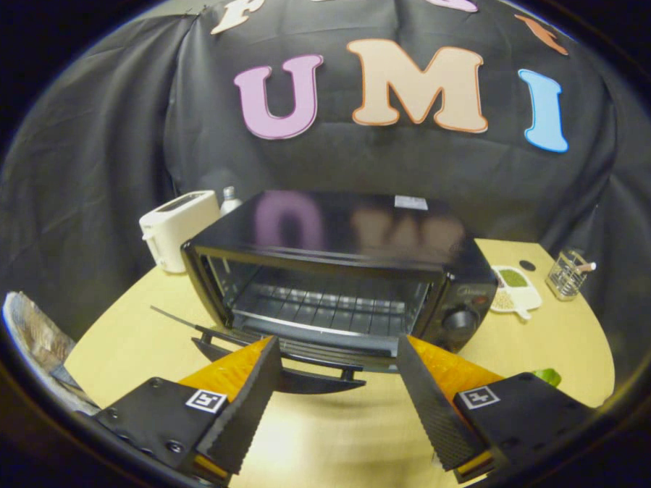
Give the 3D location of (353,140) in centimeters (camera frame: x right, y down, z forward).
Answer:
(7.0, -32.2, 58.7)

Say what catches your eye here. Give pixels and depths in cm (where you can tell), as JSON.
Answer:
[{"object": "table", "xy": [548, 334]}, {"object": "white label", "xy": [410, 203], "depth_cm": 33.2}]

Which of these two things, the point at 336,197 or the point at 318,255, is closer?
the point at 318,255

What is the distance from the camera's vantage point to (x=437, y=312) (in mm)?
197

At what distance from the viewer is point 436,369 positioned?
91 mm

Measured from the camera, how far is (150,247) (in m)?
0.458

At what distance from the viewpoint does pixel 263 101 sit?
57.1 centimetres

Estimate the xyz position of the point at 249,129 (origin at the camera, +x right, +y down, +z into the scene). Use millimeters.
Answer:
(-243, -409, 635)

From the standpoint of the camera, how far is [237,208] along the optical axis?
0.339 metres

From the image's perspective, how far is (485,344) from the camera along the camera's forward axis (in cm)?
28.5

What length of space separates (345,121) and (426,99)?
230 millimetres

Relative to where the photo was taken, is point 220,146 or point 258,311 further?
point 220,146

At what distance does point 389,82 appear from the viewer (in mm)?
452

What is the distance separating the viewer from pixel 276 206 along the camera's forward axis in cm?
33.6

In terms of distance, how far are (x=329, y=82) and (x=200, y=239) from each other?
56.4 cm

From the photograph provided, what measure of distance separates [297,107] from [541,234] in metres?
0.896

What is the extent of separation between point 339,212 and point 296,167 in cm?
44.2
